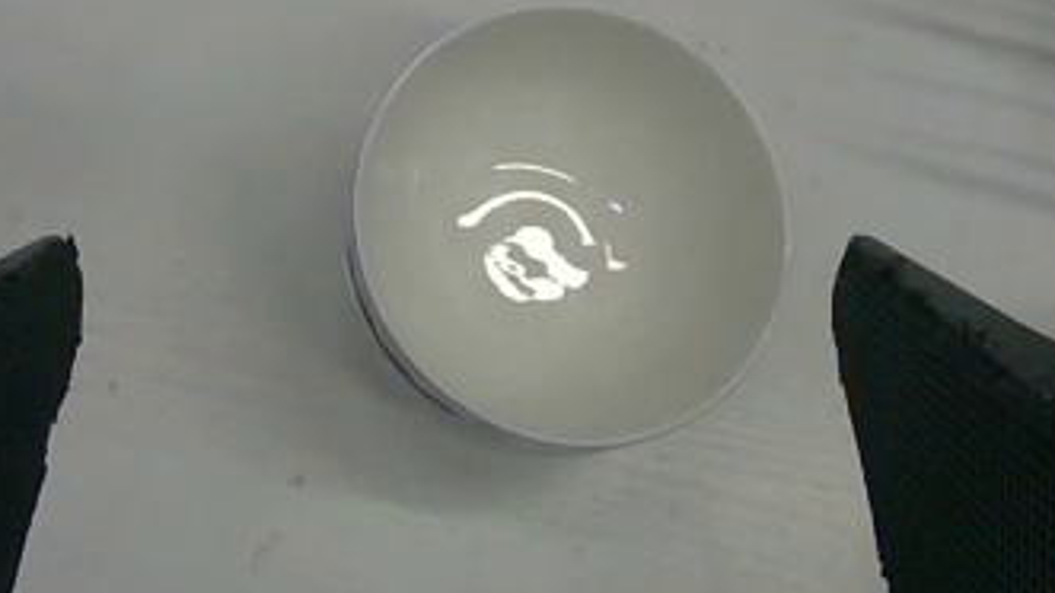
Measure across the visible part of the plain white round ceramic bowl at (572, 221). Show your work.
Real size ~ 11.5 cm
Edge pixels: (568, 11), (568, 447)
Size in pixels = 447 - 11 = 436 px
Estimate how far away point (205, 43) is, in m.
0.413
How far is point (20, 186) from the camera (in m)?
0.385
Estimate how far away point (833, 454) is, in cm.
40.5
